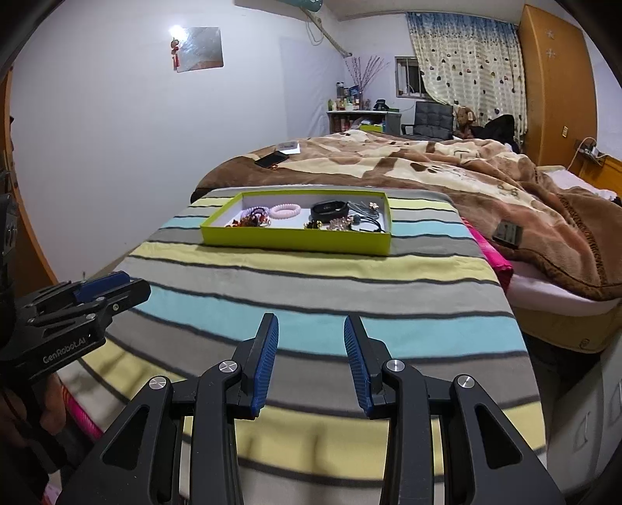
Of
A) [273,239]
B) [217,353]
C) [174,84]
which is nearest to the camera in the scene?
[217,353]

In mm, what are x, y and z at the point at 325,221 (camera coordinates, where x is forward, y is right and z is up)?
(374, 25, 62)

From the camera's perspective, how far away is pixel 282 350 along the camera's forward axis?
7.73 inches

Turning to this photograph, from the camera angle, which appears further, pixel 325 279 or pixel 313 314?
pixel 325 279

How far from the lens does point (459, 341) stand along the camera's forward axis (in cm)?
17.8

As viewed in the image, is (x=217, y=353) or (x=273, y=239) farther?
(x=273, y=239)

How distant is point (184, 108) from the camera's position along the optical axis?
4.021 feet

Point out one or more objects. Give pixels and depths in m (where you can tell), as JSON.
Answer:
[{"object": "pink coil hair tie", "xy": [286, 211]}, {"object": "lime green tray", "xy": [296, 238], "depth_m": 0.311}, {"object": "black band", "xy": [330, 210]}]

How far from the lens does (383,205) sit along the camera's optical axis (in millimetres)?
398

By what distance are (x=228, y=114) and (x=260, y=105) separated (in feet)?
1.118

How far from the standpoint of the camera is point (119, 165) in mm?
1043

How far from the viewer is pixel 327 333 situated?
0.684 ft

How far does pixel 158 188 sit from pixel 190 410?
1680 millimetres

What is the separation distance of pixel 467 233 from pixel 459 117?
7.712ft

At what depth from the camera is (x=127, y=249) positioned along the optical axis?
1.273 metres

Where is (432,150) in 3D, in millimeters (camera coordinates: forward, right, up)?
(1092, 677, 606)

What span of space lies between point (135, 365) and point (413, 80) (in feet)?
10.182

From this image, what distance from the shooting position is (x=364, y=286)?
9.95 inches
